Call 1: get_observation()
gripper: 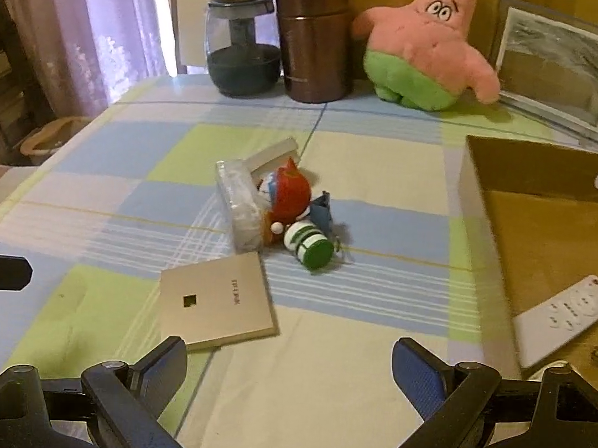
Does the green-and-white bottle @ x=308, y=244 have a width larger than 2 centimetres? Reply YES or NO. YES
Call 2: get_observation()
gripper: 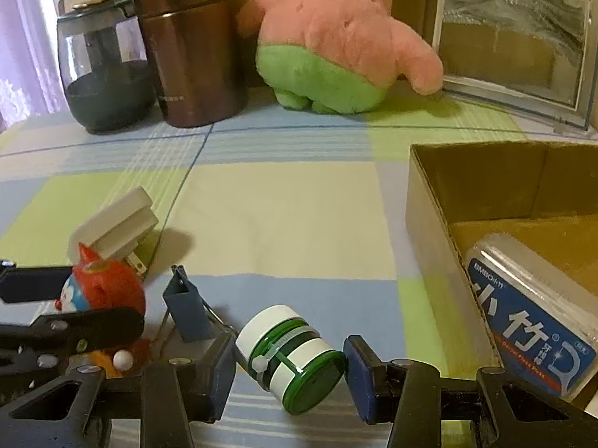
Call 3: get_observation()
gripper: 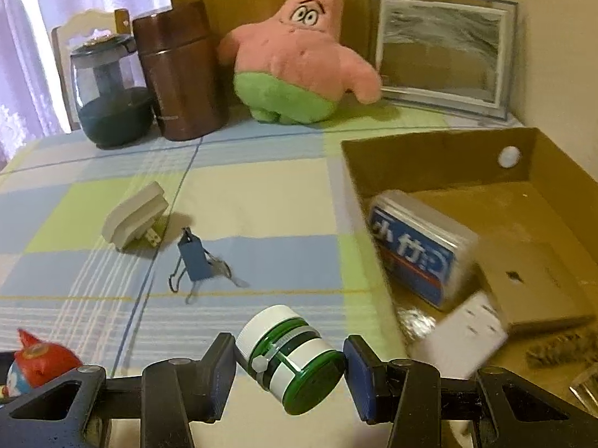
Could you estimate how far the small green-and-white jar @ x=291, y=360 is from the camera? 12.4 centimetres
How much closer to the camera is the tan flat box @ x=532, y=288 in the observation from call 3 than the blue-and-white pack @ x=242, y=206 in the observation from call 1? 8.6 centimetres
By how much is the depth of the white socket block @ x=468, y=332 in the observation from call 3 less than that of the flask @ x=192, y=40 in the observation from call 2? 15.7 centimetres
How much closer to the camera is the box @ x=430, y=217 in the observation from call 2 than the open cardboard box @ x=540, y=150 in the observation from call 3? 15.4 centimetres
